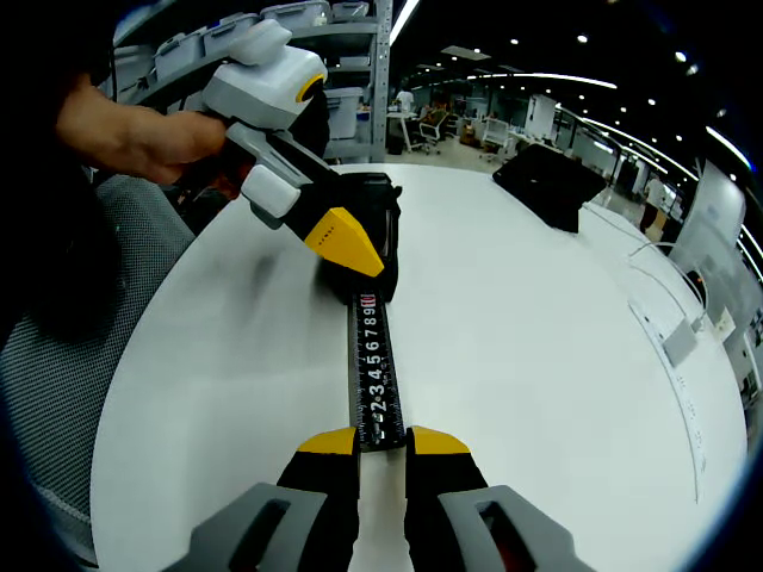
Width-wise, the tape measure at x=377, y=416 comes in at one inch.
